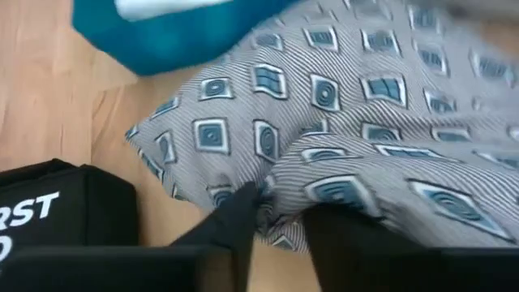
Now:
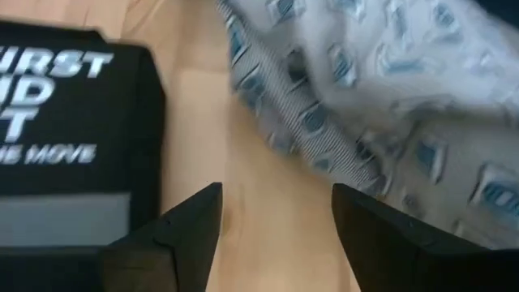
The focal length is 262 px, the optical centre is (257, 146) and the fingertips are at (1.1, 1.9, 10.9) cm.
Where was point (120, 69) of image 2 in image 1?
[66, 200]
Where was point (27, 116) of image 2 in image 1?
out of view
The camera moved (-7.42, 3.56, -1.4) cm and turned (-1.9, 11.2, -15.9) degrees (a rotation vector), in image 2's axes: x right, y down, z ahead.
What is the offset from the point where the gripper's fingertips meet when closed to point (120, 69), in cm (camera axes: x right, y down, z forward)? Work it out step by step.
Match in image 1: (66, 200)
Lens distortion: small
Corrected for the turn = (66, 200) rotated by (1.9, -11.2, 15.9) degrees = (-34, 128)
Parallax in x = -34 - 120 = -154 px
Pixels from centre = -34 - 257 = -291 px
Depth = (focal length × move right - pixels from centre × move ahead) / parallax = (262 × (-7.42) - (-291) × (-1.4)) / (-154) = (-1944.04 - 407.4) / (-154) = -2351.44 / (-154) = 15.3 cm
Right of the camera = (x - centre x) × depth / focal length = (120 - 257) × 15.3 / 262 = -8.0 cm
Down from the camera = (y - centre y) × depth / focal length = (69 - 146) × 15.3 / 262 = -4.5 cm
From the fingertips = (right, down, depth) - fingertips = (-8.0, -4.5, 15.3) - (1.1, 1.9, 10.9) = (-9.1, -6.4, 4.4) cm
Between the fingers? no
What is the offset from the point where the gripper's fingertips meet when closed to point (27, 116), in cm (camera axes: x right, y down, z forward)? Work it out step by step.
Match in image 1: out of view, so can't triangulate
Estimated depth ≈ 13.1 cm
Right of the camera = (x - centre x) × depth / focal length = (27 - 257) × 13.1 / 262 = -11.5 cm
Down from the camera = (y - centre y) × depth / focal length = (116 - 146) × 13.1 / 262 = -1.5 cm
From the fingertips = (right, down, depth) - fingertips = (-11.5, -1.5, 13.1) - (1.1, 1.9, 10.9) = (-12.6, -3.4, 2.2) cm
Between the fingers? no
